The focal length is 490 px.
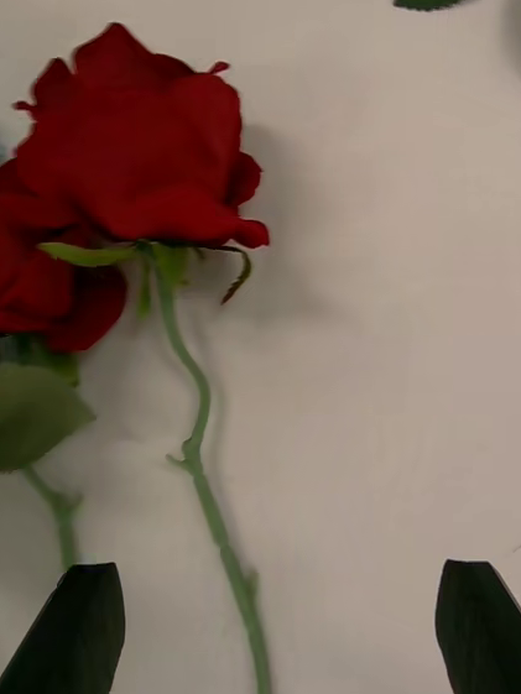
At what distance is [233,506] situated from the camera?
197mm

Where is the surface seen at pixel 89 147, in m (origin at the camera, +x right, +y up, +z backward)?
(-0.053, 0.062, -0.150)

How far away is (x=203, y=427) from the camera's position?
202 millimetres

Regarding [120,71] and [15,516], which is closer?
[120,71]

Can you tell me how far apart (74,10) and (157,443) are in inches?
8.38

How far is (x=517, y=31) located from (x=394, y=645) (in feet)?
0.763

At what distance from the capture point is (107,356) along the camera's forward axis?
0.713ft

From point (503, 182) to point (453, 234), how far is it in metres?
0.026

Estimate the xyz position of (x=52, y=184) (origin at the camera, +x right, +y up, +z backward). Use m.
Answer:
(-0.067, 0.053, -0.157)

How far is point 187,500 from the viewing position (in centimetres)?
20.3

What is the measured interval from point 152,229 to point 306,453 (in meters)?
0.101

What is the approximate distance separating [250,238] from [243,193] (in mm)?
22

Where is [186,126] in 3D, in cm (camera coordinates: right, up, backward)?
(-2.3, 6.9, -15.1)

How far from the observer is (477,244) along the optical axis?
0.580 ft

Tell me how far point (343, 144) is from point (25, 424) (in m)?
0.170

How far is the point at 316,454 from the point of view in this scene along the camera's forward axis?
0.189 m

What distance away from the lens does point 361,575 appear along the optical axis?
0.597 feet

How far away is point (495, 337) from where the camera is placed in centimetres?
17.3

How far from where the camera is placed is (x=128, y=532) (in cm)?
21.0

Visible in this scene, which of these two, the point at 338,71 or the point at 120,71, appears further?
the point at 338,71

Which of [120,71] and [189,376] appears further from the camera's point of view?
[189,376]
